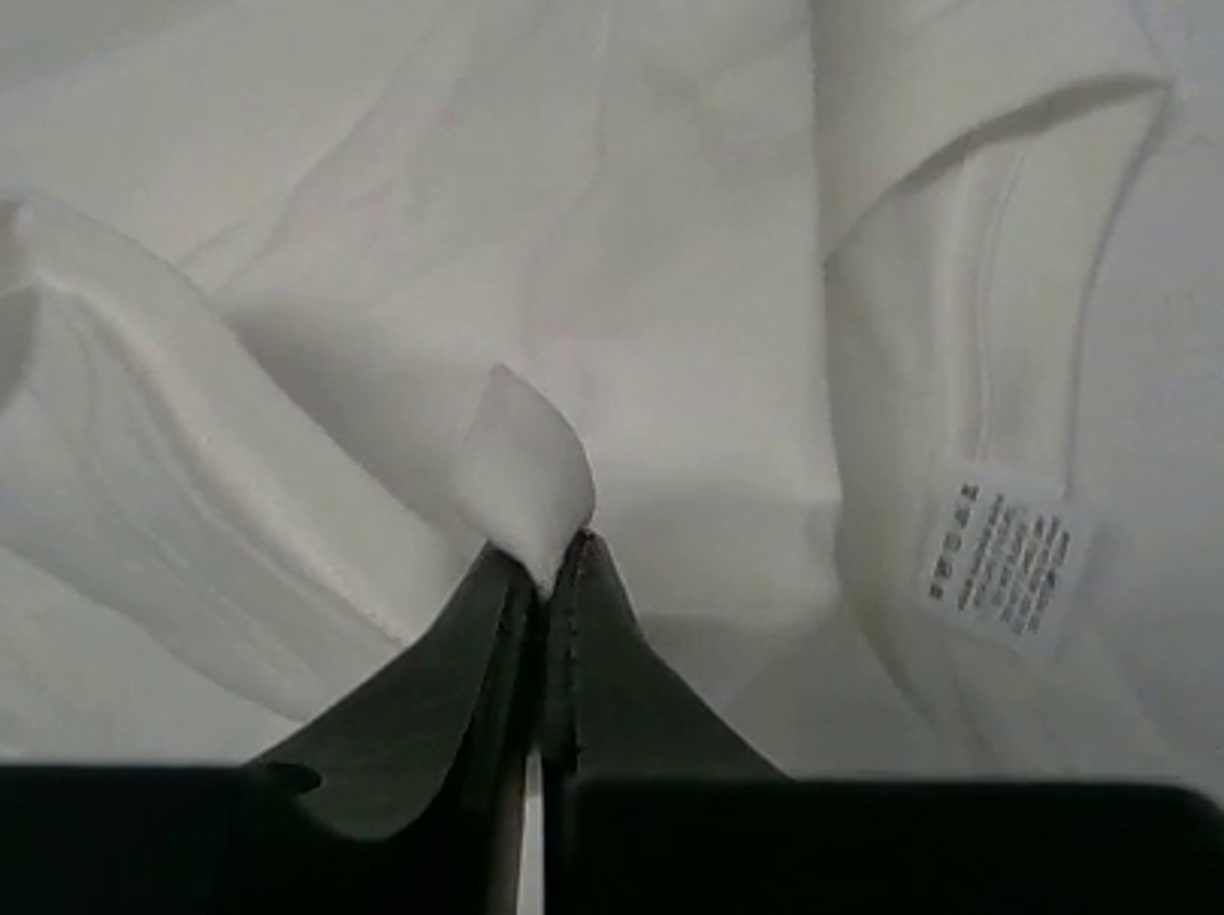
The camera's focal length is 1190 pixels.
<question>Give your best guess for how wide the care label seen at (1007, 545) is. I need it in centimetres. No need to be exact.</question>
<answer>3 centimetres</answer>
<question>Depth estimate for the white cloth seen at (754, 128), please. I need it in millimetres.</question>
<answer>213 millimetres</answer>
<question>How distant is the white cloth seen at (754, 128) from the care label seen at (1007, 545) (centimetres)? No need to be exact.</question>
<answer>9 centimetres</answer>
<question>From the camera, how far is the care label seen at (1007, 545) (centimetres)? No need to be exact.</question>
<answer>22 centimetres</answer>
